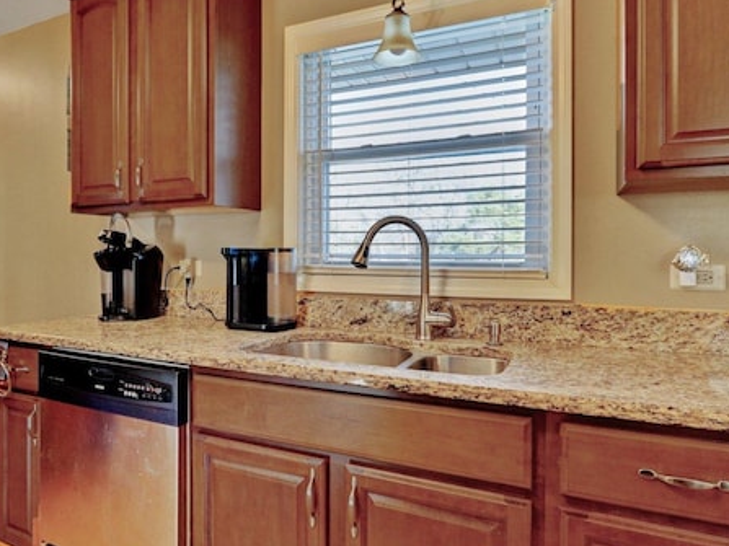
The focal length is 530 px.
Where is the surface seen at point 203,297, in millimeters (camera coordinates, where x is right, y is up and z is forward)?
(-723, -107, 2307)

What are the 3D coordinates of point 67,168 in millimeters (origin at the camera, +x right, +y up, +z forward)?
(-1599, 562, 2687)

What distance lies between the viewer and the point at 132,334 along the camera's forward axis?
1851 mm

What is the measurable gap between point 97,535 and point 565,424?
1523 millimetres

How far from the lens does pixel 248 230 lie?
7.40 feet

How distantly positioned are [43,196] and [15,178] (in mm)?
274

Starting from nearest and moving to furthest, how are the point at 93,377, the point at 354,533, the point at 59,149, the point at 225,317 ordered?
the point at 354,533 < the point at 93,377 < the point at 225,317 < the point at 59,149

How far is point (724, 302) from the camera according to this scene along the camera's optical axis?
1620 millimetres

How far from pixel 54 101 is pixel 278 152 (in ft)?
4.88

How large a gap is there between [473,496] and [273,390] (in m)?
0.56

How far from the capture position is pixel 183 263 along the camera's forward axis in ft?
7.72

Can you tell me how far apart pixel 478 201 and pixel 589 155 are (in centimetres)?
37

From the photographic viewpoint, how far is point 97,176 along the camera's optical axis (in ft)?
7.09

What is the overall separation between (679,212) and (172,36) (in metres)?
1.87

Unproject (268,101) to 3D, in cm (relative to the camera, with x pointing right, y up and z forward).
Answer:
(-41, 73, 218)

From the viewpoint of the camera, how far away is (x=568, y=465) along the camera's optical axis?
3.86 ft

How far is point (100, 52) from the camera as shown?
212cm

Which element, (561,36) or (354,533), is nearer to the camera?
(354,533)

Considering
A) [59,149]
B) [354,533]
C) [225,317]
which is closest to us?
[354,533]

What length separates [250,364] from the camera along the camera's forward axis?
4.79 feet

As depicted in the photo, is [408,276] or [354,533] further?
[408,276]

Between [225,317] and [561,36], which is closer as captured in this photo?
[561,36]

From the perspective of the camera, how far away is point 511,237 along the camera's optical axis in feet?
6.09
